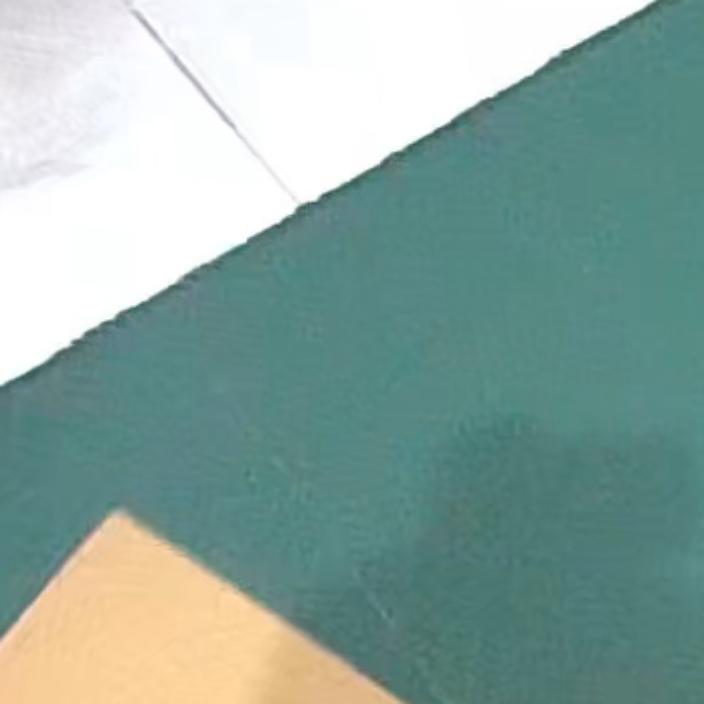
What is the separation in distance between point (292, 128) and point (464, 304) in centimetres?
16.5

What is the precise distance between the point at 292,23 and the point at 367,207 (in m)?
0.191

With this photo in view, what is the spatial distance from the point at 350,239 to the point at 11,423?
21.9cm

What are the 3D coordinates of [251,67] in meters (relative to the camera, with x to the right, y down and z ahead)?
(-0.068, -0.195, 0.801)

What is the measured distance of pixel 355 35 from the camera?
83.2 cm

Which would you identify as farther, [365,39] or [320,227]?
[365,39]

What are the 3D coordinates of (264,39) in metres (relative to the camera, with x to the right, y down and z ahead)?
(-0.062, -0.219, 0.816)

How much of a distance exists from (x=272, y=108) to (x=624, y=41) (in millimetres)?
244

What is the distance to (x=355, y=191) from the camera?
2.345ft

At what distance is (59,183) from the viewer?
75.4 cm

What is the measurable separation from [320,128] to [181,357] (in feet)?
0.634

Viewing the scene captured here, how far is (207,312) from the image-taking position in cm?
69.5

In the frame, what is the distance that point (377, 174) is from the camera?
719 mm

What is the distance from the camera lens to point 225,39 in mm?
811

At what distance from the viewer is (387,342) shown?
71.5 cm

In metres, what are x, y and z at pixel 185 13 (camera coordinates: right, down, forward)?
(-0.116, -0.237, 0.817)

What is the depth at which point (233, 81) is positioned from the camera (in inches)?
31.19

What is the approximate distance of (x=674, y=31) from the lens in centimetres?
79.3

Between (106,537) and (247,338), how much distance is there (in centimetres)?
14.1
